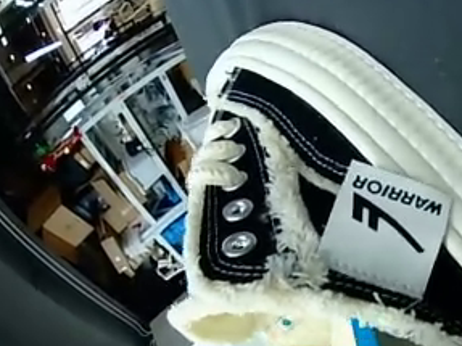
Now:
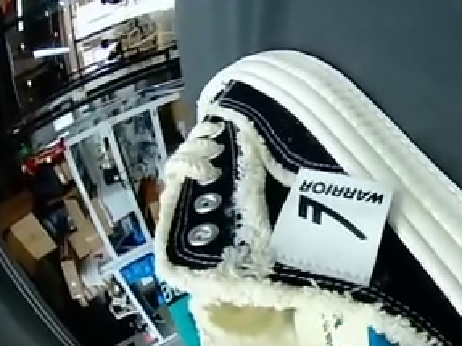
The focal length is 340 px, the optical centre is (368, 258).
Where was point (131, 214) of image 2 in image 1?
[161, 178]
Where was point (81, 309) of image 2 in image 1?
[129, 280]
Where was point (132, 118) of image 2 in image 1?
[143, 88]
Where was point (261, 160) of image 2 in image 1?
[290, 161]
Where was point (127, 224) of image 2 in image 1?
[160, 188]
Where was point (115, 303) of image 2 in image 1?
[161, 265]
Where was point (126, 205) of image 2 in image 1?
[154, 170]
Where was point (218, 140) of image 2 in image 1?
[236, 140]
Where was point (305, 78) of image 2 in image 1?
[317, 59]
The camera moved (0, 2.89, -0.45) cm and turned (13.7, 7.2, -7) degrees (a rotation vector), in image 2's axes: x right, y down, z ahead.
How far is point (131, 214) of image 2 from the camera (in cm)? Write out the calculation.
In image 1: (161, 178)
Lens distortion: too large to triangulate
Depth ≈ 222.2 cm
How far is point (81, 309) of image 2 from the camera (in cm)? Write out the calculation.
In image 1: (129, 280)
Lens distortion: too large to triangulate
Depth ≈ 250.8 cm
